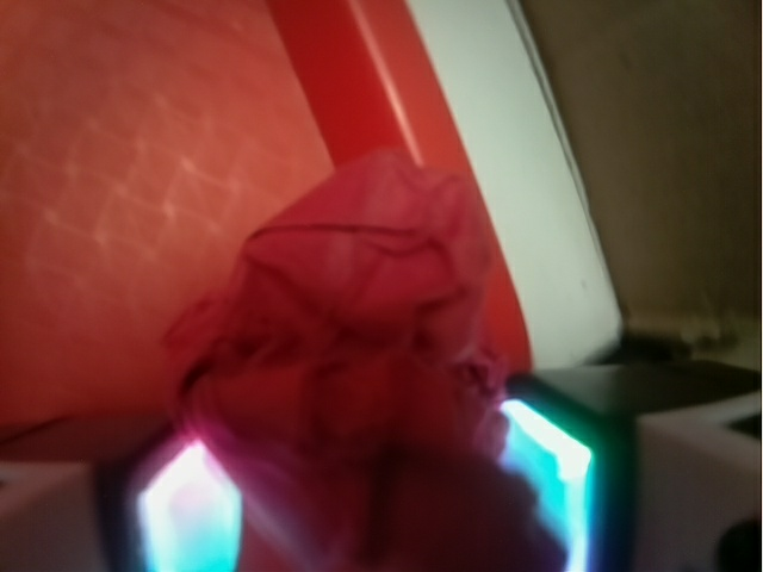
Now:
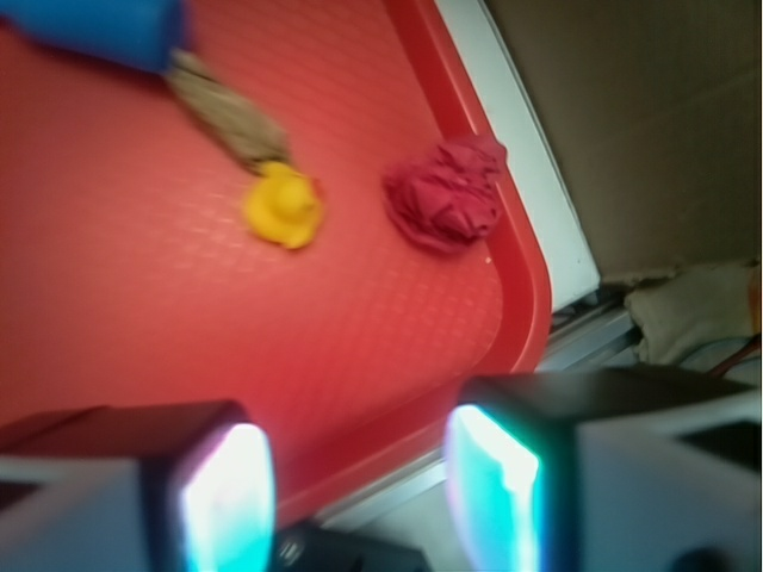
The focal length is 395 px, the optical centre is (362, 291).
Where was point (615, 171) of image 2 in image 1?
[685, 85]
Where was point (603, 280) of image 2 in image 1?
[629, 325]
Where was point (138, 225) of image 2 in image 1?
out of view
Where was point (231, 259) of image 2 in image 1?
out of view
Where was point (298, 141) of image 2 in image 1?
out of view
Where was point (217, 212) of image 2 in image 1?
out of view
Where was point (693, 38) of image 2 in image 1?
out of view
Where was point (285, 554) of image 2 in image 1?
out of view
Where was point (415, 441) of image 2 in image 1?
out of view
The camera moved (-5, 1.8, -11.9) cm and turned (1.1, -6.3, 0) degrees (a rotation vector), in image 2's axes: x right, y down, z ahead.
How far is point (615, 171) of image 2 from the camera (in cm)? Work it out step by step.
In image 1: (685, 85)
Lens distortion: too large to triangulate
Estimated depth ≈ 18.5 cm
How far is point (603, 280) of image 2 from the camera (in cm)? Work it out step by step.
In image 1: (629, 325)
Lens distortion: too large to triangulate
Estimated depth ≈ 21.6 cm
